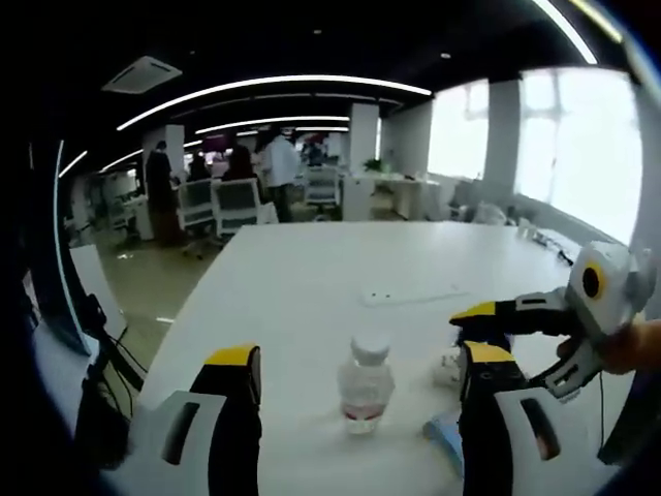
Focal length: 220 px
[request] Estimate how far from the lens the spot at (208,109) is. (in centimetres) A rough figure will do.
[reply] 340 centimetres.
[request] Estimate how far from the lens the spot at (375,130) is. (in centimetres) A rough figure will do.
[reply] 487 centimetres.
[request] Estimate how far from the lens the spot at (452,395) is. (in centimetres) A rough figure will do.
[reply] 26 centimetres.
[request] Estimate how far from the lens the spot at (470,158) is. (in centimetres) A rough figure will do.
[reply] 288 centimetres.
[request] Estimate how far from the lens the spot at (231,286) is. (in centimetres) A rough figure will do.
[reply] 51 centimetres.
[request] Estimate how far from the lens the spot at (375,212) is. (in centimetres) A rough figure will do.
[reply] 393 centimetres.
